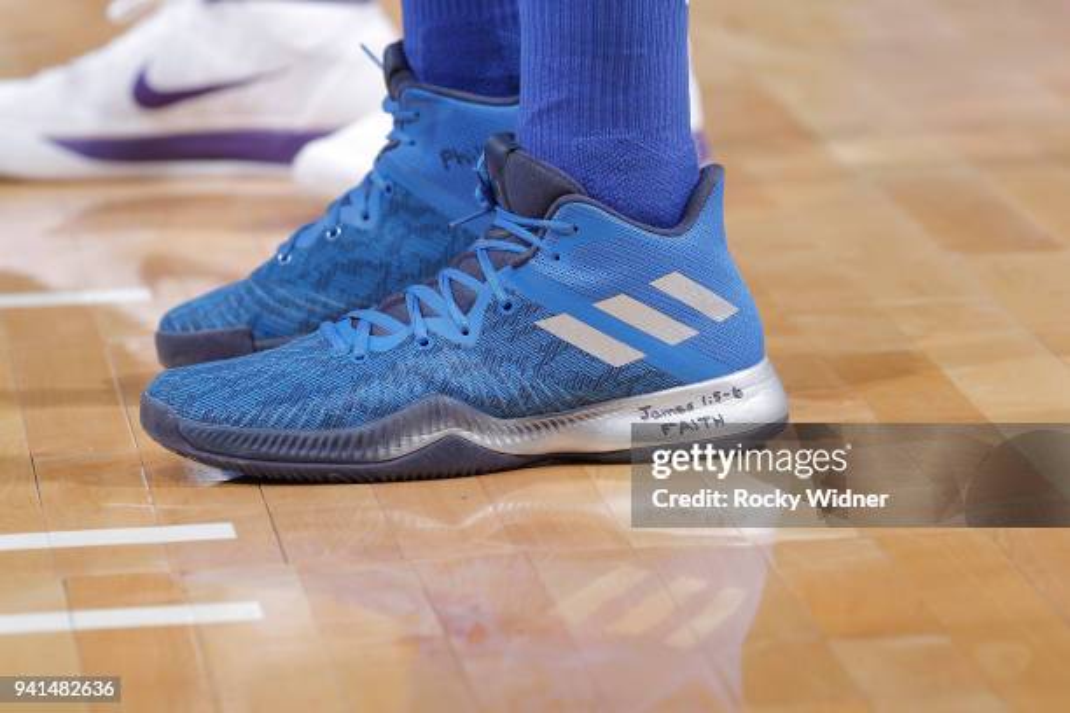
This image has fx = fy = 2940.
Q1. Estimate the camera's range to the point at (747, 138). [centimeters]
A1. 208.6 centimeters

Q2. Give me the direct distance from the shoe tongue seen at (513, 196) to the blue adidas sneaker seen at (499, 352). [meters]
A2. 0.078 meters

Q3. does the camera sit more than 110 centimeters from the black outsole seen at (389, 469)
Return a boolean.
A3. true

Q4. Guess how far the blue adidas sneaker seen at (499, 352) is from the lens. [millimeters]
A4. 1472 millimeters

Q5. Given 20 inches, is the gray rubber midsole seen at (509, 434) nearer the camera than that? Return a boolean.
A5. false

